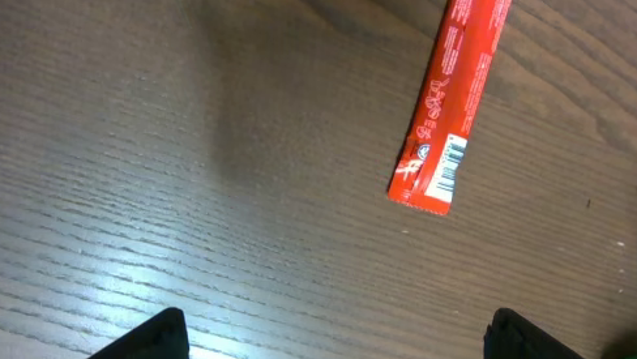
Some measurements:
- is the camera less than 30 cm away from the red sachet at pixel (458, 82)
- yes
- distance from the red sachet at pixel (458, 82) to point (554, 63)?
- approx. 7 cm
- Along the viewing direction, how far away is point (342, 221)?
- approx. 21 cm
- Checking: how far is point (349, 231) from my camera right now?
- approx. 22 cm
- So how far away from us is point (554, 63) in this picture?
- approx. 23 cm
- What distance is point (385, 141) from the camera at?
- approx. 21 cm
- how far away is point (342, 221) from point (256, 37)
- approx. 10 cm
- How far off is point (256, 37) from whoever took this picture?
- approx. 19 cm
